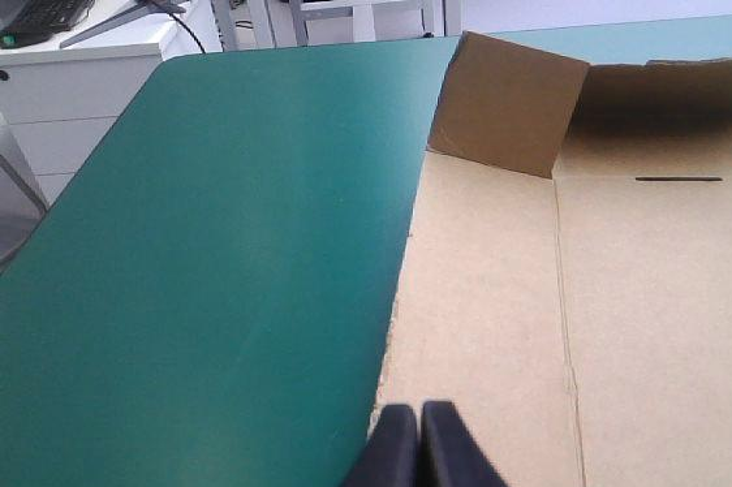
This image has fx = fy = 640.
the box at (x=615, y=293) side-to-side offset from the gripper axis:
125 mm right
viewer distance to the box:
395 mm
